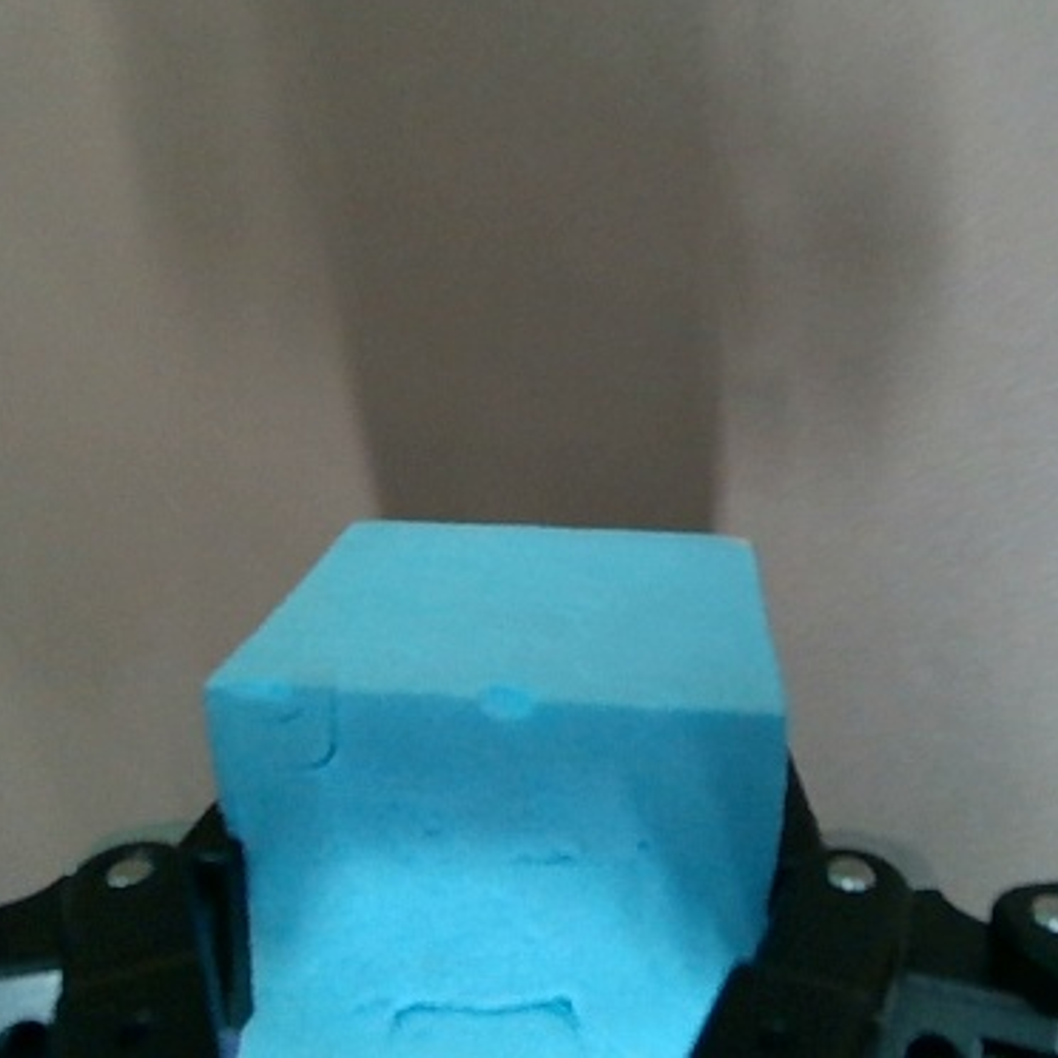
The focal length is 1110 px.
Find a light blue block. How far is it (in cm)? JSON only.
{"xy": [499, 743], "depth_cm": 11.3}
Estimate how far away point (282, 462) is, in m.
0.224
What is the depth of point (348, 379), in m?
0.215
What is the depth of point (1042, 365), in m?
0.181
